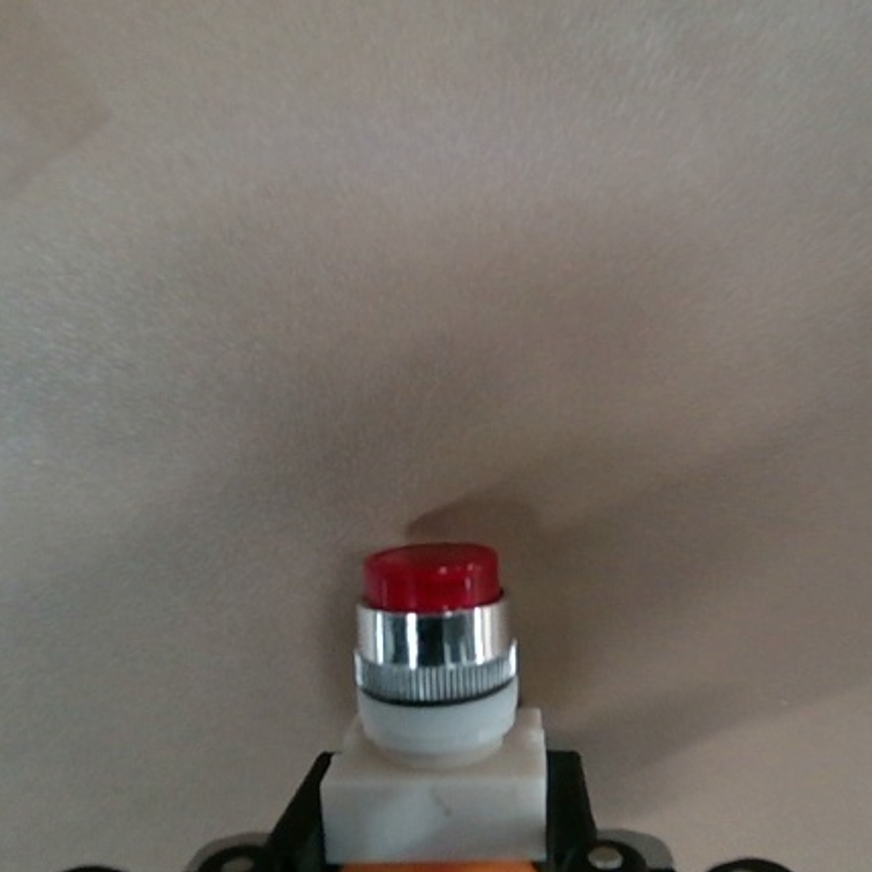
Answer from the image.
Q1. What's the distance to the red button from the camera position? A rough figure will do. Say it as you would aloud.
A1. one hundred twenty-six millimetres

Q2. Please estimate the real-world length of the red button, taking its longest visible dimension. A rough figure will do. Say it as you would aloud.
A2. twenty-two millimetres

